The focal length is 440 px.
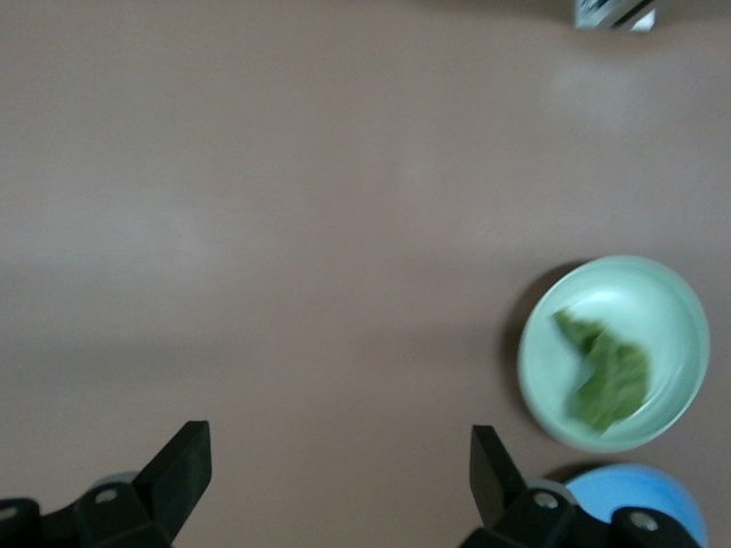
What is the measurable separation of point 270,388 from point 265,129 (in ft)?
0.841

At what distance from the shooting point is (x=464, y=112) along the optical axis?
44.4cm

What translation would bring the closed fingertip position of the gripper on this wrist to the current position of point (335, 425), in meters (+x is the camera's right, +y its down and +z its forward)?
(-0.024, 0.088, 0.288)

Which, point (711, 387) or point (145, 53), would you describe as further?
point (711, 387)

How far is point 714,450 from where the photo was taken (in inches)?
19.27

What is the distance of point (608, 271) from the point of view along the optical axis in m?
0.451

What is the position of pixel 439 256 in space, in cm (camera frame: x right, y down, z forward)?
(7.1, -2.3, 45.1)

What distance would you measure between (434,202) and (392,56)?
0.491 feet

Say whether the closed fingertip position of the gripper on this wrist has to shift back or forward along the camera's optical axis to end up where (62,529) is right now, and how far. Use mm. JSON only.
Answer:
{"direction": "back", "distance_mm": 63}

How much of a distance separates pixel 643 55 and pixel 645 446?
418 mm

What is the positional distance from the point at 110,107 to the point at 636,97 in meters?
0.527

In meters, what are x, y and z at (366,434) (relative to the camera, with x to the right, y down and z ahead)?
(-0.003, 0.160, 0.456)

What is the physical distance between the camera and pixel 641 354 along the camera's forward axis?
463 millimetres

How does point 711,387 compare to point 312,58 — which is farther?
point 711,387

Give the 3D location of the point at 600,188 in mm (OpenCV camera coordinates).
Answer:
(242, -94, 460)

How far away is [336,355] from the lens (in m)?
0.448

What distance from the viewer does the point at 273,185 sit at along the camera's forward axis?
433 millimetres

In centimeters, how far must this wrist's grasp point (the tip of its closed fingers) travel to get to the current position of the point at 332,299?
28.5

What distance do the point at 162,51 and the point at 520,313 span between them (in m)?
0.437

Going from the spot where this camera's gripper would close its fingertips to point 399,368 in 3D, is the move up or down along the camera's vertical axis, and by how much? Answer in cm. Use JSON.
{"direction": "down", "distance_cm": 2.9}

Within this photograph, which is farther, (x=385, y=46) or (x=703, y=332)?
(x=703, y=332)

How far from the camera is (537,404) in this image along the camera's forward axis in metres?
0.455

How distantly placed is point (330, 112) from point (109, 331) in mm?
305

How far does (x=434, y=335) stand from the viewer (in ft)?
1.494

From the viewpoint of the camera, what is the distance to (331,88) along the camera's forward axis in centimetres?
43.2
